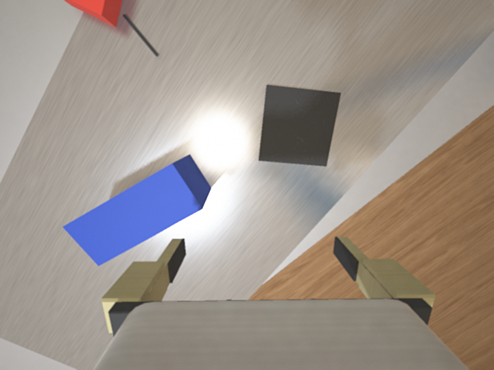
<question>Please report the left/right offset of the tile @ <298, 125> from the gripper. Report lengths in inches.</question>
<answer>Right: 1.9 in.</answer>
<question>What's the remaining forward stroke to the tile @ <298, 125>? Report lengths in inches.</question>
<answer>4.0 in.</answer>
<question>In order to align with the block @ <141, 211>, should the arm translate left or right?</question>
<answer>Left.</answer>
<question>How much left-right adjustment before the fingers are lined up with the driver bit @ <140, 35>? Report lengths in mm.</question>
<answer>Left: 111 mm.</answer>
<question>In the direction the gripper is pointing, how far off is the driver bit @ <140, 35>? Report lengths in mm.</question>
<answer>96 mm.</answer>
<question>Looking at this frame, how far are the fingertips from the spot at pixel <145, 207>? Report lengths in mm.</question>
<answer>105 mm.</answer>
